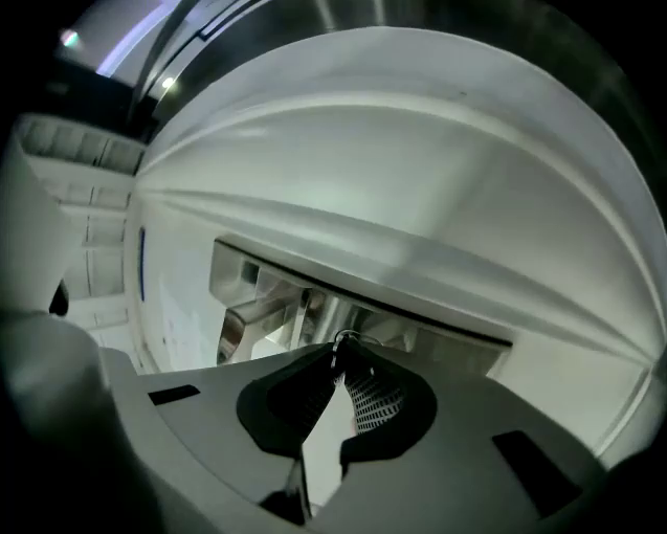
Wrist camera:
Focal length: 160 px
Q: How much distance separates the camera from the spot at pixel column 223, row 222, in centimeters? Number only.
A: 13.3
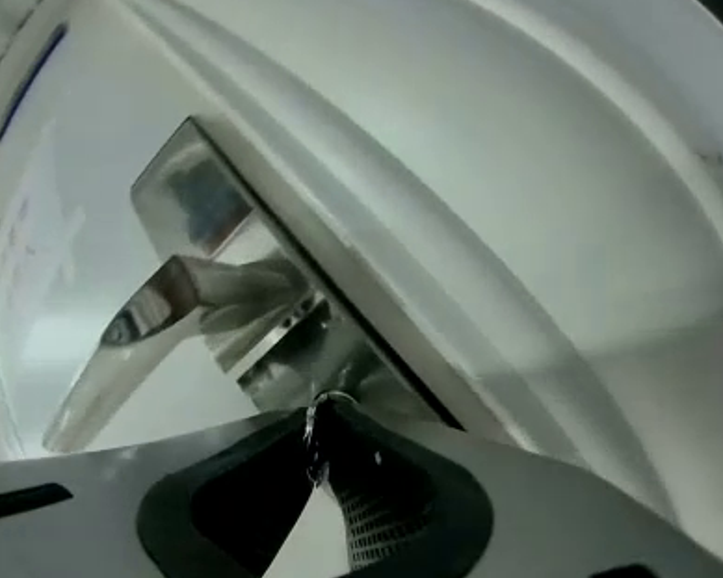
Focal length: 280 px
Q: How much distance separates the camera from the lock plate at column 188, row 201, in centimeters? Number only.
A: 14.3
